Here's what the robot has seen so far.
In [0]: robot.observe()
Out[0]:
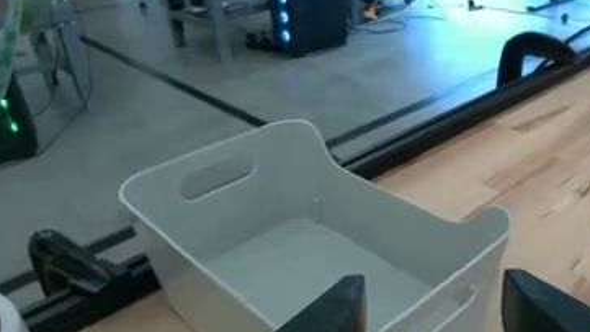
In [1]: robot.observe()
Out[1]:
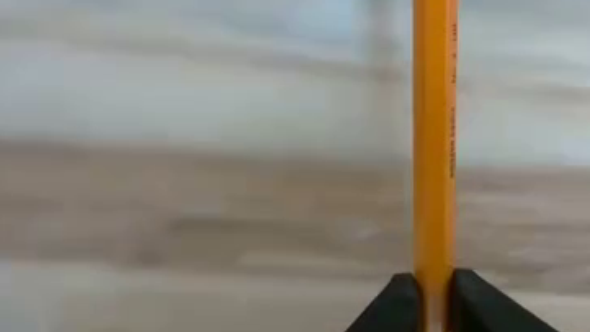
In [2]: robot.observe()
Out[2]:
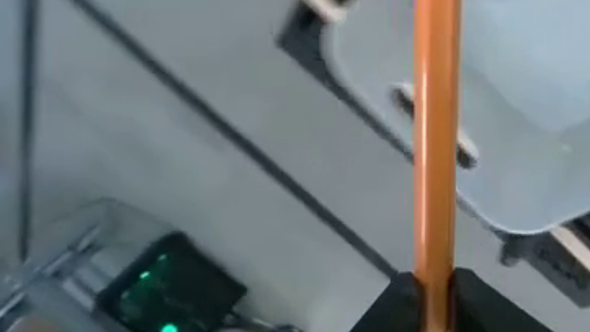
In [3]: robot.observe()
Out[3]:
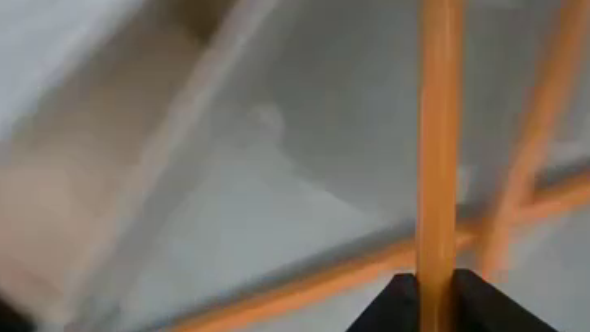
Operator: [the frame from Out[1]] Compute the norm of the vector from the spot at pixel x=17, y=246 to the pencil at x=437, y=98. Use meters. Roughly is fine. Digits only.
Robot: 0.1
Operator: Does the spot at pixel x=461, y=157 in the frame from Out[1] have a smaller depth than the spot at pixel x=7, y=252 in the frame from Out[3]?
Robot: Yes
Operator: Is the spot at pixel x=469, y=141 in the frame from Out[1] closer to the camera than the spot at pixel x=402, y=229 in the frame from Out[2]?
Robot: Yes
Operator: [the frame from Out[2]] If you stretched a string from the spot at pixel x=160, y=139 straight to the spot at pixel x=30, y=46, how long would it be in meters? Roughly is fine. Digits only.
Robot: 0.7
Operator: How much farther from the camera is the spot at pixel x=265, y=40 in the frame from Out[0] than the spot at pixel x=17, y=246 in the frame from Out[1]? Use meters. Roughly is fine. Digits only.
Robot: 3.5
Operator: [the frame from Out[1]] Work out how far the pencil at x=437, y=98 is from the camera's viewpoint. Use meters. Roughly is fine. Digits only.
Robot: 0.1
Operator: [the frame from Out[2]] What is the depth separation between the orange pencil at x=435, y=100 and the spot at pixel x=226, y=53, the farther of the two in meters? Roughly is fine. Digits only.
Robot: 1.6
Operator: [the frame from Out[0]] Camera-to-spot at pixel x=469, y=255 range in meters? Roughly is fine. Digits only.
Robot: 0.3
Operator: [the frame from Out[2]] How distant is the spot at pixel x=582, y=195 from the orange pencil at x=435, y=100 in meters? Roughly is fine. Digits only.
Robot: 0.2
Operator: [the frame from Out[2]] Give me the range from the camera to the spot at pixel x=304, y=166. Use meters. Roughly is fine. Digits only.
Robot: 1.8
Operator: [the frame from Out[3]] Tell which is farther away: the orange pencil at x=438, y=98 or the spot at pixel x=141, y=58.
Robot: spot at pixel x=141, y=58
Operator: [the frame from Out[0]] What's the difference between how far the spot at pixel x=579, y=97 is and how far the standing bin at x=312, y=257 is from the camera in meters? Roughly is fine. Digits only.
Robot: 0.2
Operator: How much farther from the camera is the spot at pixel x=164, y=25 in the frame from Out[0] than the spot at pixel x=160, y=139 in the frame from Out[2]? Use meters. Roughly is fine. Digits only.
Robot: 2.0
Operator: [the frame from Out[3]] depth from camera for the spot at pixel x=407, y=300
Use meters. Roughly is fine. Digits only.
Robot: 0.1
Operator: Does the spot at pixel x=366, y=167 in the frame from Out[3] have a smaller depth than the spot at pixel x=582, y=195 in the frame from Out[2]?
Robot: Yes
